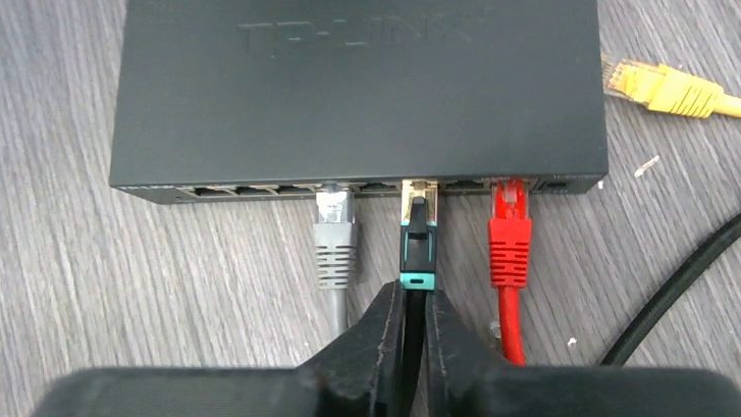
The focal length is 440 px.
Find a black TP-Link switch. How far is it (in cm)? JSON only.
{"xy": [286, 96], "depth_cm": 14.2}
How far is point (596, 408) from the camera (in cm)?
3.2
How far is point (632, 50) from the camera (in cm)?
16.1
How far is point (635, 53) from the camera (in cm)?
16.1
